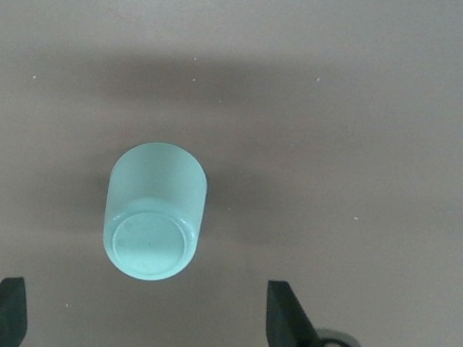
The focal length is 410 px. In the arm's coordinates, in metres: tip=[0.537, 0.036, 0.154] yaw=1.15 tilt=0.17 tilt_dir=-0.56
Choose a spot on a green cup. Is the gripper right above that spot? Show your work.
Green cup: pixel (153, 213)
Where the gripper would land: (160, 205)
Error right in the picture ≈ -0.005 m
Error up in the picture ≈ -0.004 m
Picture right, in the arm's axes = (cos(yaw), sin(yaw)) = (cos(1.15), sin(1.15)) = (0.408, 0.913)
Picture up, in the arm's axes = (-sin(yaw), cos(yaw)) = (-0.913, 0.408)
Move = error right × picture right + error up × picture up = -0.005 × (0.408, 0.913) + (-0.004) × (-0.913, 0.408) = (0.002, -0.006) m
New position = tip + move = (0.537, 0.036) + (0.002, -0.006) = (0.539, 0.030) m
Length of the move = √(0.002² + (-0.006)²) = 0.006 m
Lined up (within 0.02 m)? 0.006 < 0.02, so yes
